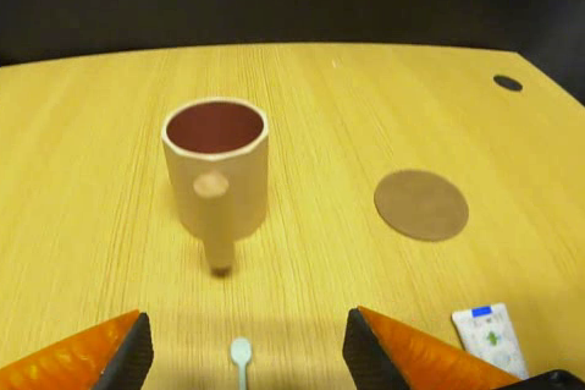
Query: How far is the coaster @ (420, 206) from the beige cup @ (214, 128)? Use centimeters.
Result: 18.3 cm
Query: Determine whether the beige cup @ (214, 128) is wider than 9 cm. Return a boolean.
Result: False
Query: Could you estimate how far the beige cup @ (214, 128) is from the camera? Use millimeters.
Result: 301 mm
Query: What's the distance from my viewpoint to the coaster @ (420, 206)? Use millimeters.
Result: 315 mm
